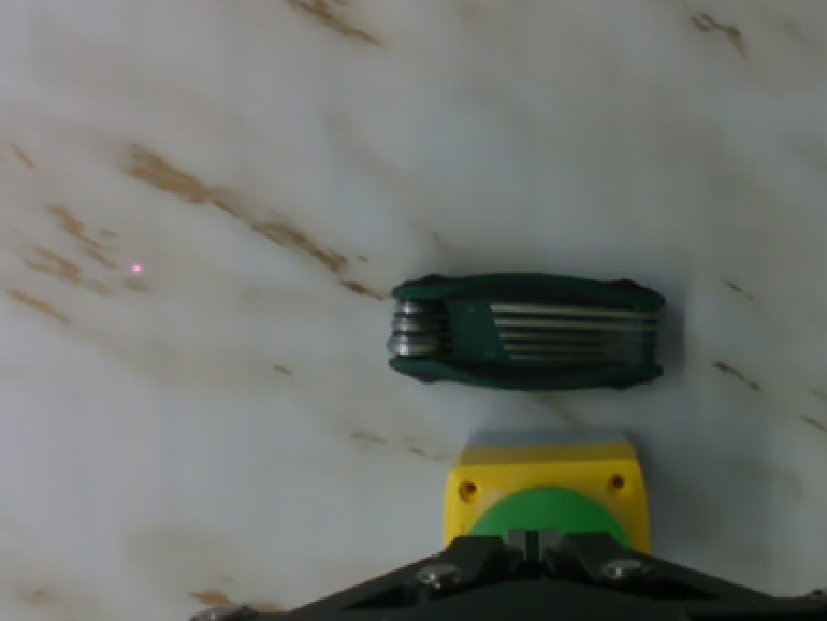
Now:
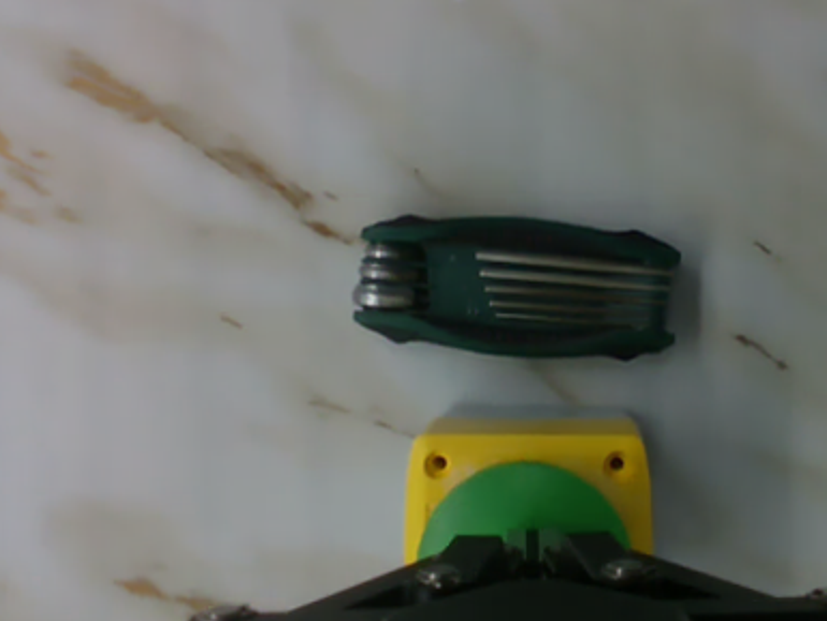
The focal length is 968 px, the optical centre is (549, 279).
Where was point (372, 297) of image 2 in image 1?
[404, 347]
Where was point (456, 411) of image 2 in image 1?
[479, 438]
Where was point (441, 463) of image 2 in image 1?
[472, 488]
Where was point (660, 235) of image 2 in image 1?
[647, 282]
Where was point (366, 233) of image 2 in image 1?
[396, 292]
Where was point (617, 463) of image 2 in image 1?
[619, 482]
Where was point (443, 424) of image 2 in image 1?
[471, 453]
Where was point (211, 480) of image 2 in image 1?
[270, 506]
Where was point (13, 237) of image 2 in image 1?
[87, 305]
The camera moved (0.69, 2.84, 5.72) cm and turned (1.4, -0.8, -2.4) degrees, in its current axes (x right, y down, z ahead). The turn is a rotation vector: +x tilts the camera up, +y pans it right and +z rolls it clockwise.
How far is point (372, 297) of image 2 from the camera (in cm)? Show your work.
In image 1: (404, 347)
Lens distortion: small
Corrected for the turn = (404, 347) rotated by (-1.4, 0.8, 2.4) degrees = (414, 365)
Disparity in y = 365 - 297 = 68 px
Pixels from centre = 365 - 279 = 86 px
Depth = (focal length * move down - pixels from centre * move ahead) / disparity = (968 * 2.84 - 86 * 5.72) / 68 = (2749.12 - 491.92) / 68 = 2257.2 / 68 = 33.2 cm
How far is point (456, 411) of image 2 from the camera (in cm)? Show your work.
In image 1: (479, 438)
Lens distortion: small
Corrected for the turn = (479, 438) rotated by (-1.4, 0.8, 2.4) degrees = (485, 459)
Disparity in y = 459 - 411 = 48 px
Pixels from centre = 459 - 279 = 180 px
Depth = (focal length * move down - pixels from centre * move ahead) / disparity = (968 * 2.84 - 180 * 5.72) / 48 = (2749.12 - 1029.6) / 48 = 1719.52 / 48 = 35.8 cm
